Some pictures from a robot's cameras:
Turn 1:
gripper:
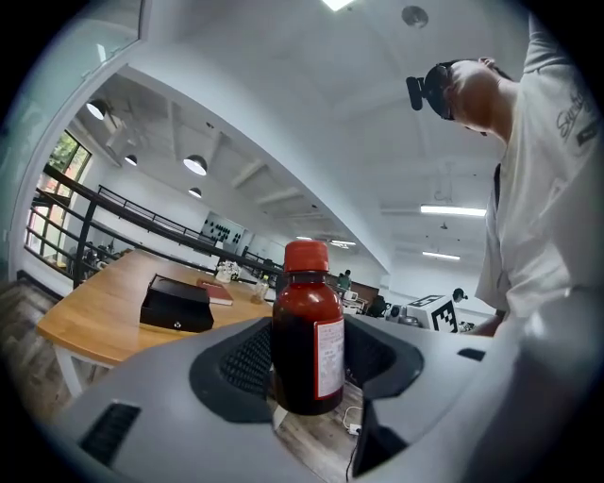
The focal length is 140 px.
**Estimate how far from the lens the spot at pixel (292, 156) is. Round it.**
1.7 metres

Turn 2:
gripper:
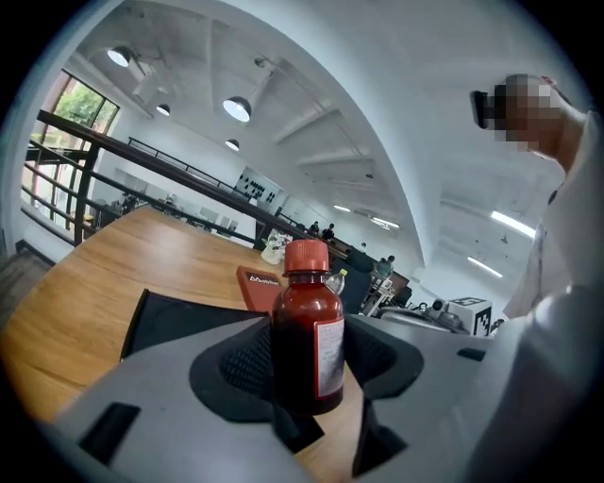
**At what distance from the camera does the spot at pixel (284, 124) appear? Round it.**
3.8 metres

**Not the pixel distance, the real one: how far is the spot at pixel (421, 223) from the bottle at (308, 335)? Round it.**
3.4 metres

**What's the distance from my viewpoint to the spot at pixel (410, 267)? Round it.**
4.8 metres

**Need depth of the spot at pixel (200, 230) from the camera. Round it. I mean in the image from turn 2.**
0.6 metres

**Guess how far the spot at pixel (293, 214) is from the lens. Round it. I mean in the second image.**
6.5 metres

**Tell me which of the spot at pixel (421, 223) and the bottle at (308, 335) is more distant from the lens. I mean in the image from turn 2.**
the spot at pixel (421, 223)

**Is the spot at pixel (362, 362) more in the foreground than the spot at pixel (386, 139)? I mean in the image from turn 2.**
yes

